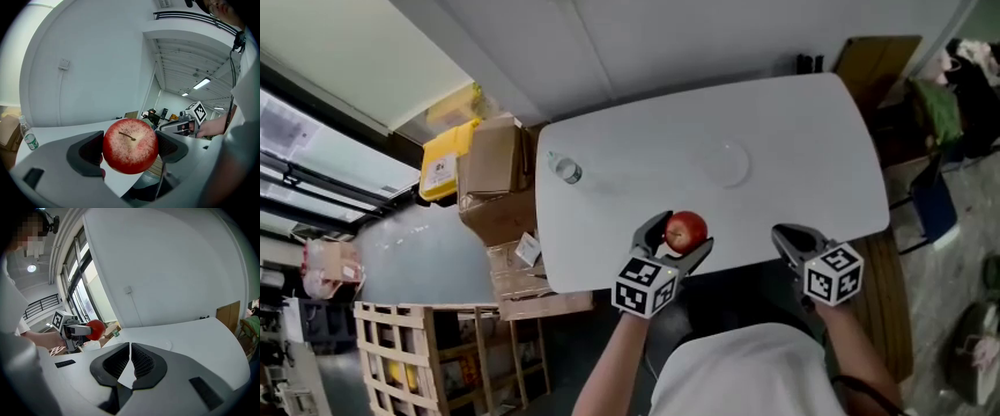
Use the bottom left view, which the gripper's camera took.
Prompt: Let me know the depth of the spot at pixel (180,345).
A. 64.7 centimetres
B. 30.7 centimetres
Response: B. 30.7 centimetres

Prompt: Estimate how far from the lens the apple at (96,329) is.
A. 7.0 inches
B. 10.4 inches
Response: A. 7.0 inches

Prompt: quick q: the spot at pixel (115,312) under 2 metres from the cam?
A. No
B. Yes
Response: B. Yes

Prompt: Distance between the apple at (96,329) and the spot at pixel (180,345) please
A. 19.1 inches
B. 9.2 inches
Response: A. 19.1 inches

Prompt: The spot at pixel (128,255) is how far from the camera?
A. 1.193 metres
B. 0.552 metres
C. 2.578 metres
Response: B. 0.552 metres

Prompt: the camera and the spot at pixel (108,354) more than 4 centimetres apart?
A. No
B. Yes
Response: B. Yes

